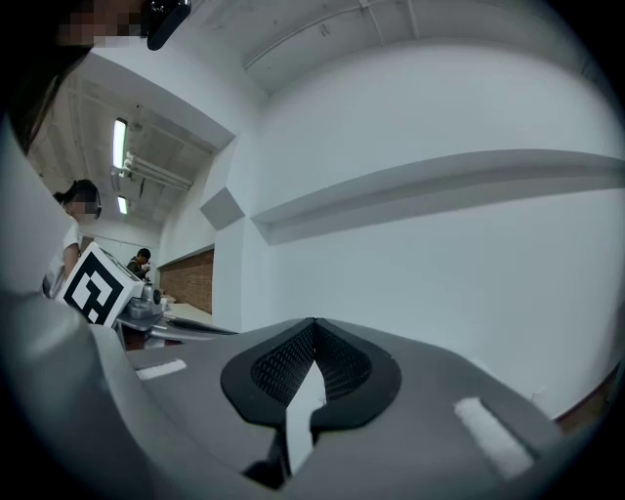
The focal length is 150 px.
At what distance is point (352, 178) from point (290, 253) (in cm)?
44.4

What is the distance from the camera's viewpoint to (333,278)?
1.952 feet

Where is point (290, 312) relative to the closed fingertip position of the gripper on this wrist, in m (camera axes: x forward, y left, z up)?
(0.567, 0.105, -0.259)

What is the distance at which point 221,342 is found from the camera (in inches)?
2.52

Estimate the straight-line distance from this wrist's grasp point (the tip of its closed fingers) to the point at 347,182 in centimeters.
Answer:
49.6

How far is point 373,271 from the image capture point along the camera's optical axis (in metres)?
0.522

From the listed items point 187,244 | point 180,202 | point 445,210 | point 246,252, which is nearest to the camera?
point 445,210

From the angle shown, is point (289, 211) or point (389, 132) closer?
point (389, 132)

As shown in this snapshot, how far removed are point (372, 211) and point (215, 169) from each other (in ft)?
3.252

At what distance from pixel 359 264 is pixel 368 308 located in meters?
0.170

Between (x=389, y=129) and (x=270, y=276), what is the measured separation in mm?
854

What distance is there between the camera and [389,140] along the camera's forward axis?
1.385ft

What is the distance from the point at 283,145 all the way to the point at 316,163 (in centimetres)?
31.2

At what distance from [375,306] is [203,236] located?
53.90 inches

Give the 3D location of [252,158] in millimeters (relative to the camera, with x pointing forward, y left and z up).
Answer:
(802, 383, 555)

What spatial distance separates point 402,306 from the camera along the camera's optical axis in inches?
17.78

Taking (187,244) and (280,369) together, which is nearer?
(280,369)

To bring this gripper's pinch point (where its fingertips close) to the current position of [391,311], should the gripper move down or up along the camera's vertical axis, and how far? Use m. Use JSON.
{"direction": "down", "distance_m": 0.174}

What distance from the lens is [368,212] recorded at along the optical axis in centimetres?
56.3

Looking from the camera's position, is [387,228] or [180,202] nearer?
[387,228]

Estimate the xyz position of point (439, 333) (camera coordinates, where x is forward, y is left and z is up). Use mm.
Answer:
(370, -431, -295)

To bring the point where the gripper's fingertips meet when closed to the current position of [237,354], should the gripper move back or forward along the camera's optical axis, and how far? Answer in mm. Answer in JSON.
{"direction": "back", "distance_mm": 49}

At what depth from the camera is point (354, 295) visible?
1.779 ft

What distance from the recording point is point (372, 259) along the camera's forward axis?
53.1 centimetres

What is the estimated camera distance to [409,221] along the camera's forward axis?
48.1 cm

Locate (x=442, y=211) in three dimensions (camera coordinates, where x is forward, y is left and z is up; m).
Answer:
(0.422, -0.463, 0.130)

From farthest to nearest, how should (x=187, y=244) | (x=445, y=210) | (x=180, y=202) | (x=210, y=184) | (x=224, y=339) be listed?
1. (x=180, y=202)
2. (x=187, y=244)
3. (x=210, y=184)
4. (x=445, y=210)
5. (x=224, y=339)
